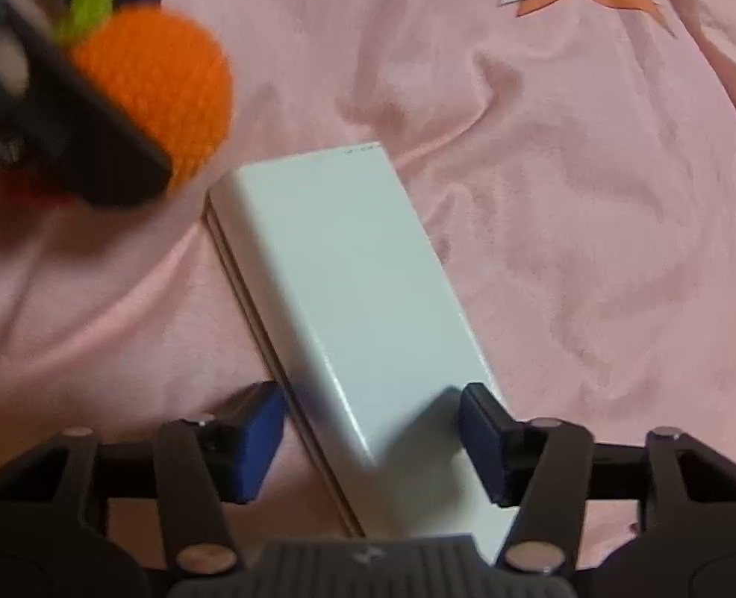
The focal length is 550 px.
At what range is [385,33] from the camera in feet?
0.546

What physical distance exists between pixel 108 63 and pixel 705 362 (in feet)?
0.864

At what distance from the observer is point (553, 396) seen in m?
0.182

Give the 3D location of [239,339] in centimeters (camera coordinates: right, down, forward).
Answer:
(-3.5, 1.1, 15.0)

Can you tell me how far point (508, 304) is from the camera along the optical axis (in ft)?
0.614

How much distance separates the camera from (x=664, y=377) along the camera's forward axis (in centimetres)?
21.5

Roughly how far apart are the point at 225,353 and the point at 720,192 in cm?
25.5

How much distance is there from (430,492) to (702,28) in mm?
324

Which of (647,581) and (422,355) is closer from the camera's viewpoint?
(647,581)

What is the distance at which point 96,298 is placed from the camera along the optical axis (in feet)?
0.419

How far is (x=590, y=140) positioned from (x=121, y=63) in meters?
0.189

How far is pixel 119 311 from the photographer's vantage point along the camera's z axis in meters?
0.135

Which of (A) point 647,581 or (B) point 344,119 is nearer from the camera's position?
(A) point 647,581

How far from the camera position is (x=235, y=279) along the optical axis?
5.81 inches

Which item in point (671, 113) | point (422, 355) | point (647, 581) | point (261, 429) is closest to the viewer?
point (647, 581)

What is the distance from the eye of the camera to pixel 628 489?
0.085 metres

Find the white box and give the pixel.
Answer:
(352,307)

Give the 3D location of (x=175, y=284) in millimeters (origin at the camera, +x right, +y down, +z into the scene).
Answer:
(-51, -3, 143)
